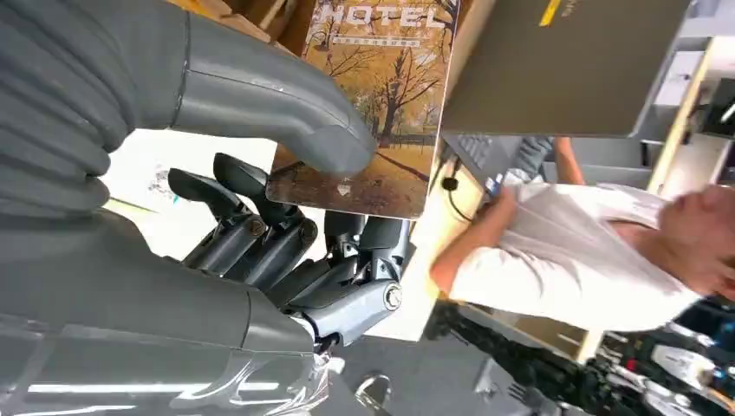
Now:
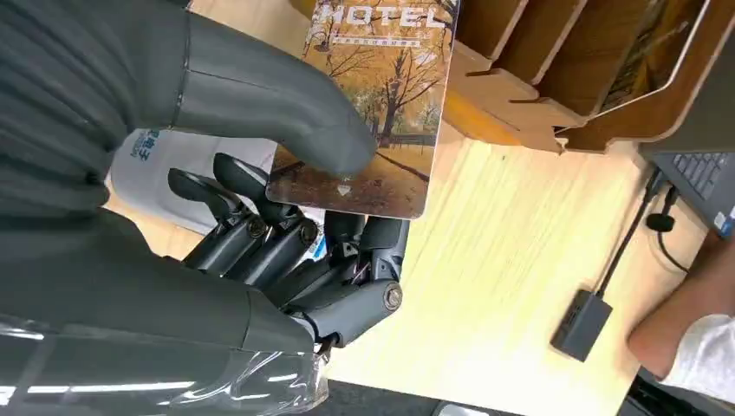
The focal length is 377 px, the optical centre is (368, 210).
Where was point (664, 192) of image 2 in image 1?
[452, 162]
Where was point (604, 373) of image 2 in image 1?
[415, 297]
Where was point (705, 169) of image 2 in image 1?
[479, 146]
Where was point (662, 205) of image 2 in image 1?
[451, 171]
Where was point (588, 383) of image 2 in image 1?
[403, 305]
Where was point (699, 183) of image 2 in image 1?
[475, 156]
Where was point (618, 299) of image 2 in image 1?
[423, 241]
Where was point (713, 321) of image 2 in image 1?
[480, 252]
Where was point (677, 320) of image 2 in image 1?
[460, 254]
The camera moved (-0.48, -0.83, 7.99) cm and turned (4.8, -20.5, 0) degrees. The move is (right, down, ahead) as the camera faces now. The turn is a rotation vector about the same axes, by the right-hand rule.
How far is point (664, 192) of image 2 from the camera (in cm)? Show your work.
In image 1: (452, 162)
Lens distortion: small
Without the rotation = (452, 162) rotated by (-4.8, 20.5, 0) degrees = (612, 189)
Parallax in x = 612 - 664 = -52 px
Pixels from centre = 612 - 368 = 244 px
Depth = (focal length * move right - pixels from centre * move ahead) / parallax = (377 * (-0.48) - 244 * 7.99) / (-52) = (-180.96 - 1949.56) / (-52) = -2130.52 / (-52) = 41.0 cm
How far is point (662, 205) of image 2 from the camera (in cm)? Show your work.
In image 1: (451, 171)
Lens distortion: small
Without the rotation = (451, 171) rotated by (-4.8, 20.5, 0) degrees = (611, 199)
Parallax in x = 611 - 662 = -51 px
Pixels from centre = 611 - 368 = 243 px
Depth = (focal length * move right - pixels from centre * move ahead) / parallax = (377 * (-0.48) - 243 * 7.99) / (-51) = (-180.96 - 1941.57) / (-51) = -2122.53 / (-51) = 41.6 cm
